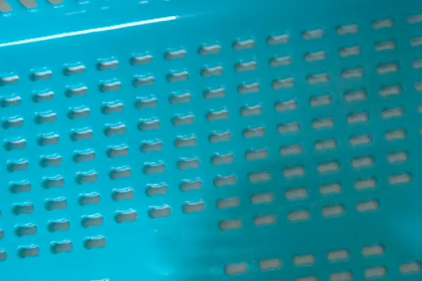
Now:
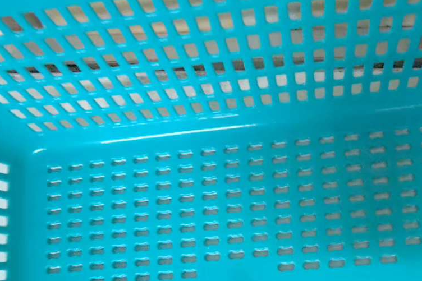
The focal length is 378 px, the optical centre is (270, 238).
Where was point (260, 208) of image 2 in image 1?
[189, 143]
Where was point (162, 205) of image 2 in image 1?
[47, 146]
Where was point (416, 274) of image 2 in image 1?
[405, 224]
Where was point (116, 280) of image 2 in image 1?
out of view
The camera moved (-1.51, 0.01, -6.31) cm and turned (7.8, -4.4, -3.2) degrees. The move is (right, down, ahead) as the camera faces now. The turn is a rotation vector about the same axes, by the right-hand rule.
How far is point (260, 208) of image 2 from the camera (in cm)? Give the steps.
In image 1: (189, 143)
Lens distortion: small, but non-square pixels can throw off triangulation
Estimated depth ~ 23.8 cm
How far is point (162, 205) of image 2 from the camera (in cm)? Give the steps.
In image 1: (47, 146)
Lens distortion: small, but non-square pixels can throw off triangulation
Estimated depth ~ 24.2 cm
